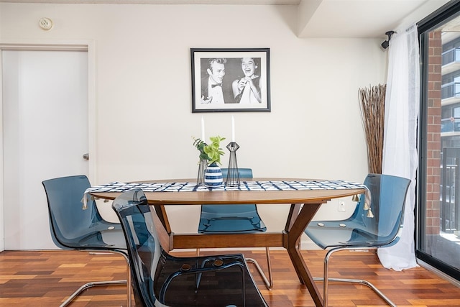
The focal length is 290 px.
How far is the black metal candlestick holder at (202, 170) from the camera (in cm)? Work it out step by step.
Opposite edges: (203, 159), (200, 185)
True span ≈ 17.2 cm
Apparent span = sqrt((203 - 200)^2 + (185 - 159)^2) = 26 px
Distance from the camera = focal length * true span / apparent span = 290 * 17.2 / 26 = 191.8 cm
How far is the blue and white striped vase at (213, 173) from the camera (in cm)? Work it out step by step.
Opposite edges: (213, 162), (213, 187)
True span ≈ 14.5 cm
Apparent span = 187 - 162 = 25 px
Distance from the camera = focal length * true span / apparent span = 290 * 14.5 / 25 = 168.2 cm
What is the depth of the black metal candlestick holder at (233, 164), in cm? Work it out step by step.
Opposite edges: (232, 141), (232, 186)
True span ≈ 28.0 cm
Apparent span = 186 - 141 = 45 px
Distance from the camera = focal length * true span / apparent span = 290 * 28.0 / 45 = 180.4 cm
